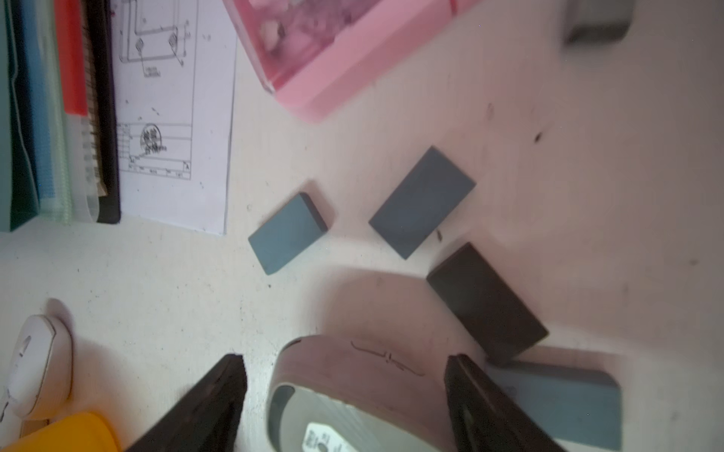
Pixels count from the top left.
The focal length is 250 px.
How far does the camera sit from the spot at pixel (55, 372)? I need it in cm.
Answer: about 24 centimeters
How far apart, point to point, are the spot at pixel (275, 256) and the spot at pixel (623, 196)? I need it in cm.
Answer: about 17 centimeters
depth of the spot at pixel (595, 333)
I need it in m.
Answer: about 0.11 meters
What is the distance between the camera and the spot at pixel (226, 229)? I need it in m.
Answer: about 0.18 meters
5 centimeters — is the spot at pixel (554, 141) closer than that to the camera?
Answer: nope
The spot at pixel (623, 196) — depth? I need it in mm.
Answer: about 102 millimeters
